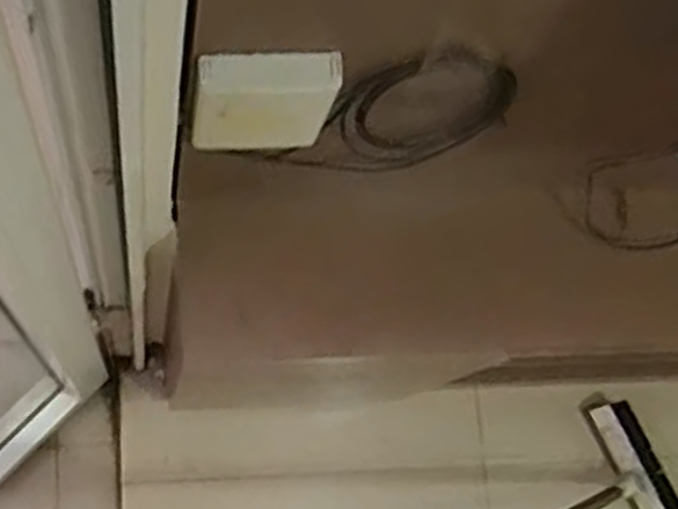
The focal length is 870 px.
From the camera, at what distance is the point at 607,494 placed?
1.146 meters

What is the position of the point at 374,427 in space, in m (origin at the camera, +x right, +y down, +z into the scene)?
(0.047, 0.242, 1.218)

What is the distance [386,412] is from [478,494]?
0.168 meters

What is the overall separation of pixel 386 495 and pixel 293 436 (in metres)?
0.151

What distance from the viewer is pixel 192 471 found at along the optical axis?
1.154m

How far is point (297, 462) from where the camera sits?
3.859 ft

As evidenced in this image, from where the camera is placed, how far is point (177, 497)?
114.4cm

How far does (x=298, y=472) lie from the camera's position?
3.854ft

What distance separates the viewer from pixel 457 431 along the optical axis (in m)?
1.252

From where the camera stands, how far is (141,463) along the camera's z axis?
1.143 metres

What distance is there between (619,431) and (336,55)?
0.877 metres

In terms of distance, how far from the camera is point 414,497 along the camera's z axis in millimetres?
1202

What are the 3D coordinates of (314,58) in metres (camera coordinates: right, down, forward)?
(-0.017, -0.116, 0.535)

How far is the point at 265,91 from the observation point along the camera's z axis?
1.729ft

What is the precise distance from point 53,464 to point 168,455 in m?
0.158

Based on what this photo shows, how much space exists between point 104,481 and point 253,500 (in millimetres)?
204

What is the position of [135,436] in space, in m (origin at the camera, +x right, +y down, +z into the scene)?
(-0.278, 0.248, 1.145)

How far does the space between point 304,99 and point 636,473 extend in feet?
2.918
